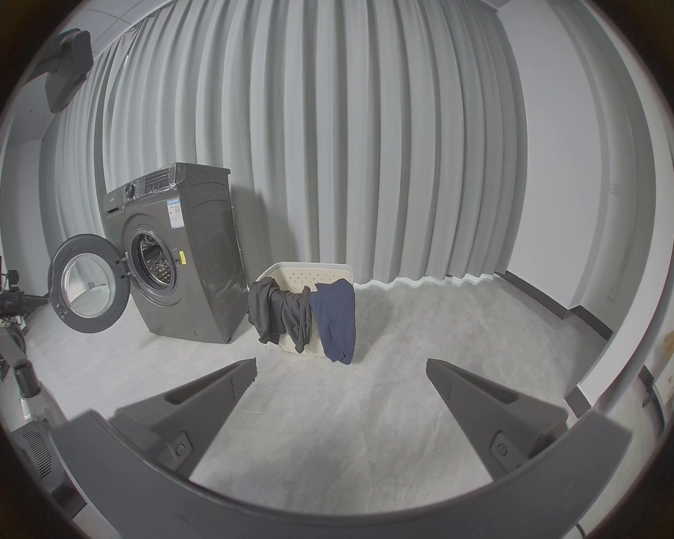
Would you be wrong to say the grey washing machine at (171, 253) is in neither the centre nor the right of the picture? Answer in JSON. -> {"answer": "no"}
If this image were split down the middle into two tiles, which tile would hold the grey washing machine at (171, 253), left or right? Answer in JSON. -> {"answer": "left"}
